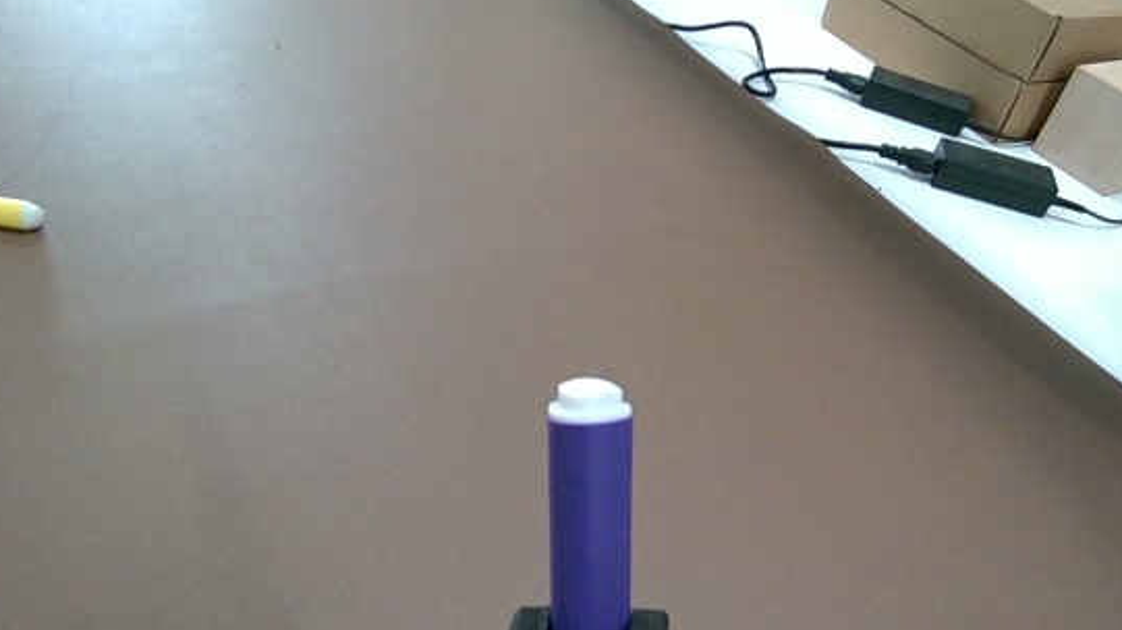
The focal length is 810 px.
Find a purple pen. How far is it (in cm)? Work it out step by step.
Position in the image: (587, 415)
Edges: (552, 611), (629, 611)
Apparent size = 629 - 552 = 77 px
True size ≈ 1.4 cm
Distance from the camera = focal length · true size / apparent size = 810 · 1.4 / 77 = 14.7 cm
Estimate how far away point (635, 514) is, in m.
0.389
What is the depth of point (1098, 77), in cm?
74.7
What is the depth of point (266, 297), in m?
0.450
